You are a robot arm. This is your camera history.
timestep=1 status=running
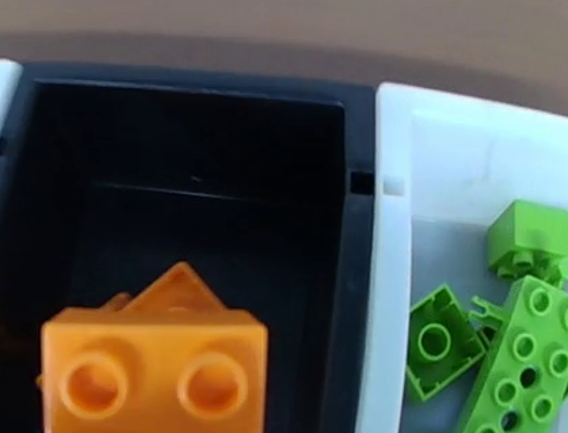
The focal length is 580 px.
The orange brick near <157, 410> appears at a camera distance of 0.07 meters.
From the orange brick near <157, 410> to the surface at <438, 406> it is 0.17 meters.
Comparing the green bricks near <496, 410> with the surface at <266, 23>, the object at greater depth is the surface at <266, 23>.
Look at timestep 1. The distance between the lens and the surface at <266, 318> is 0.22 meters.
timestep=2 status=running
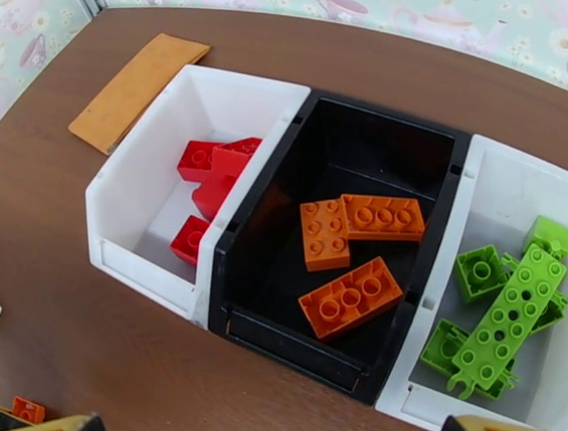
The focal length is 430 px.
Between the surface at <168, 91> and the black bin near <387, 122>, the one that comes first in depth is the black bin near <387, 122>.
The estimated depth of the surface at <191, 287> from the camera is 0.27 meters.
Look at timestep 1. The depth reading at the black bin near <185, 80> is 0.17 meters.
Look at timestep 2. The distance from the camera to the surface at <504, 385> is 0.23 meters.
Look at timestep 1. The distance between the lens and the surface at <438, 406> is 0.21 meters.
